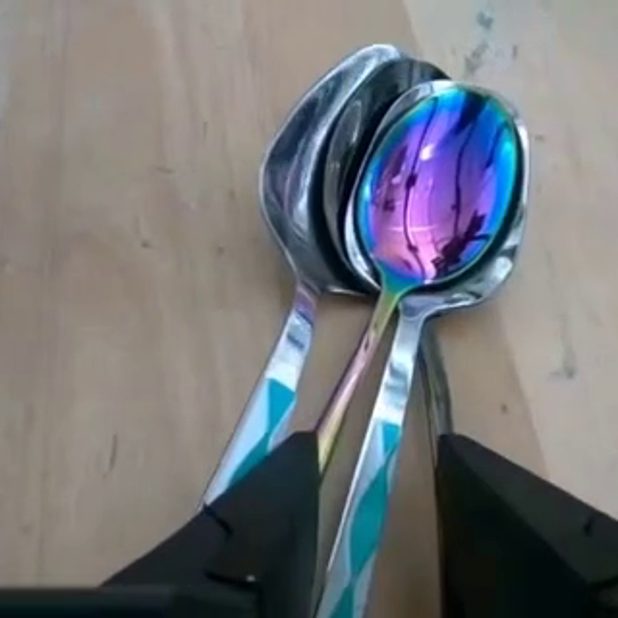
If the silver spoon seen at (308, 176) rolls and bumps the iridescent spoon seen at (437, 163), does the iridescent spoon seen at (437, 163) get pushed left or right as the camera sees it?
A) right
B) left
A
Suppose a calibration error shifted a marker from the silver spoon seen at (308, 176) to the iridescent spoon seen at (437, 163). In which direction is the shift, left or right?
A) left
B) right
B
